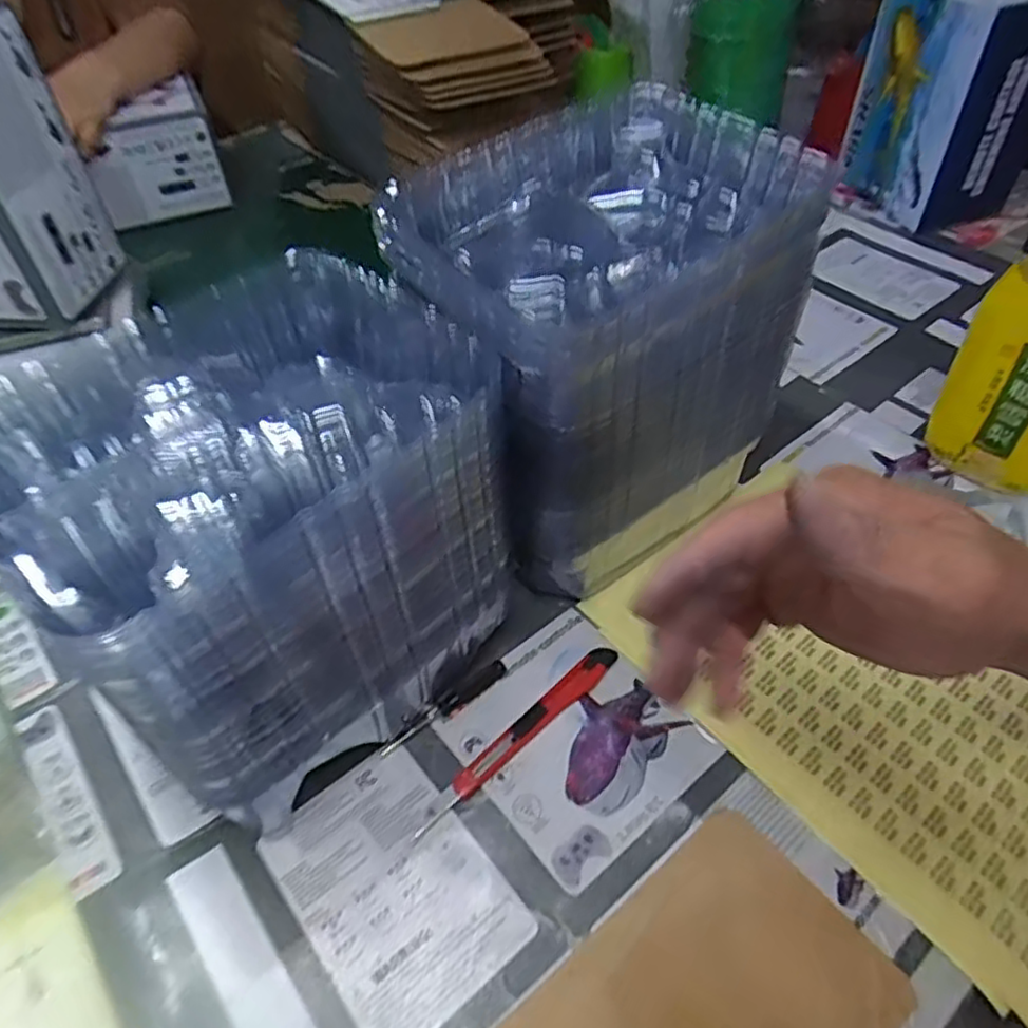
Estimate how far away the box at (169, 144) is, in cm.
86.1
